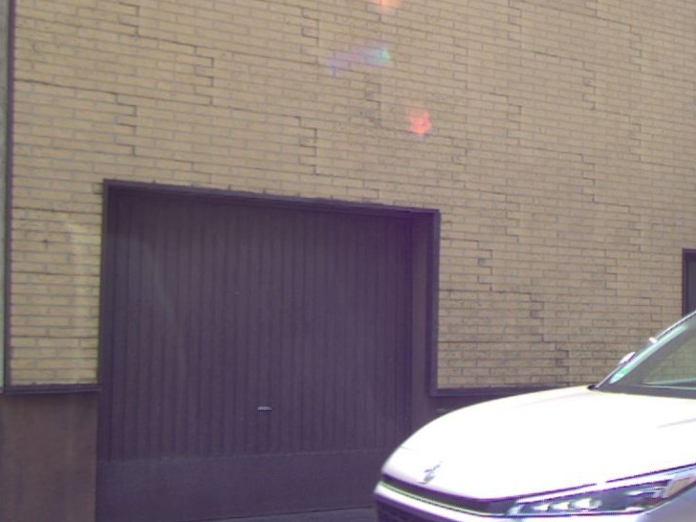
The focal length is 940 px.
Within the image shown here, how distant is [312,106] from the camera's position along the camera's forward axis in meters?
6.58

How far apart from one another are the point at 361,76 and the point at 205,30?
1.13 m

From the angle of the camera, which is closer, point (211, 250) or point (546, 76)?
point (211, 250)

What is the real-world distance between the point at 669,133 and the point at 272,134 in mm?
3583

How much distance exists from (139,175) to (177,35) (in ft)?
2.97

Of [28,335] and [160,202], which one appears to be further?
[160,202]

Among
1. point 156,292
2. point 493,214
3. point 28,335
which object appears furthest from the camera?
point 493,214

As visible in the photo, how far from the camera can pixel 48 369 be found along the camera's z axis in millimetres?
5884

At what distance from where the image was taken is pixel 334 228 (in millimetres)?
7085

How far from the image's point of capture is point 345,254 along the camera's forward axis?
7057mm

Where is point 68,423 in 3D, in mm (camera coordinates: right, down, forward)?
(-1702, 959, 6015)

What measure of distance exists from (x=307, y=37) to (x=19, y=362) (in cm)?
276

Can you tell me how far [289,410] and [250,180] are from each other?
5.32 feet

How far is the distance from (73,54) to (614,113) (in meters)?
4.22

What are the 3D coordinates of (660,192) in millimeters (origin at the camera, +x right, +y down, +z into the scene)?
(2667, -560, 7806)

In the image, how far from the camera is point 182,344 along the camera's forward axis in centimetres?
665

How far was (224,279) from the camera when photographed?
6.70m

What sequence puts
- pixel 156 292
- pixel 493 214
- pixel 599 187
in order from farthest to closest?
pixel 599 187 → pixel 493 214 → pixel 156 292

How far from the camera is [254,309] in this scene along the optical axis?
6860 mm

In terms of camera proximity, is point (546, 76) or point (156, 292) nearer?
point (156, 292)

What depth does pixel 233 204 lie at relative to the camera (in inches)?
267

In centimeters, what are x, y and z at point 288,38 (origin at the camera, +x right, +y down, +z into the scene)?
(-39, -146, 657)

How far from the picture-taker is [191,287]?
6650 millimetres
